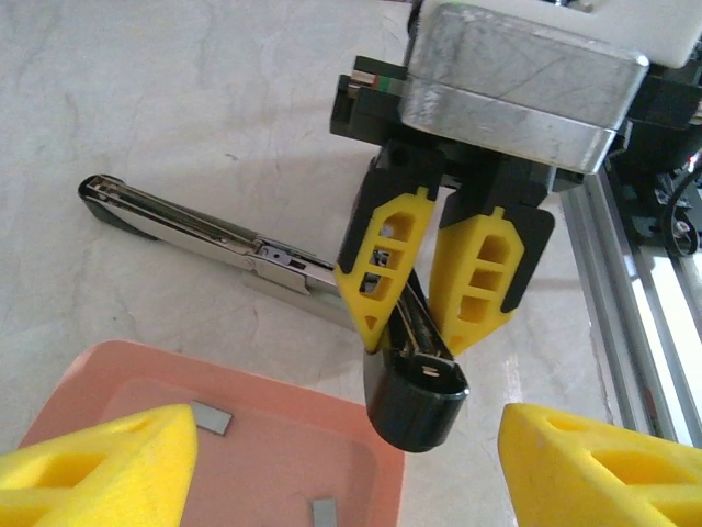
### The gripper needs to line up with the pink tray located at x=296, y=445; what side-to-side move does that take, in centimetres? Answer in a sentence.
I need to move sideways to line up with the pink tray located at x=296, y=445, and the move is 2.8 centimetres to the left.

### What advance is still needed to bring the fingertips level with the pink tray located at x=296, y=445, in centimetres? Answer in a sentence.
Ignoring sideways offset, the pink tray located at x=296, y=445 is ahead of the fingertips along the tool axis by 11.0 centimetres.

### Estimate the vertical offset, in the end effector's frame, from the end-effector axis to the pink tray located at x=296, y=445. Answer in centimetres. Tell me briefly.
Move 13.1 centimetres down.

